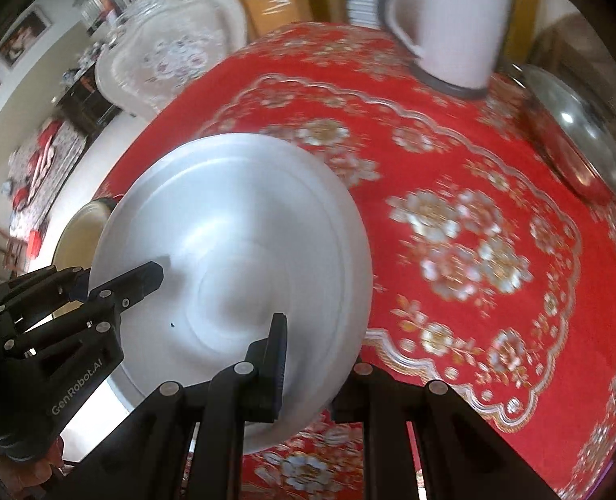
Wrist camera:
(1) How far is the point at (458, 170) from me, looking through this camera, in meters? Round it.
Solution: 0.23m
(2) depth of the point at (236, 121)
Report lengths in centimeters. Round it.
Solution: 31cm
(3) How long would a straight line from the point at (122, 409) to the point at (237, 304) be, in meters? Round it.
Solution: 0.27m
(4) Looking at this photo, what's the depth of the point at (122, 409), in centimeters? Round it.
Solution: 20cm
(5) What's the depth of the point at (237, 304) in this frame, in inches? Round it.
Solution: 6in
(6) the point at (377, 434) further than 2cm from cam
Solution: yes
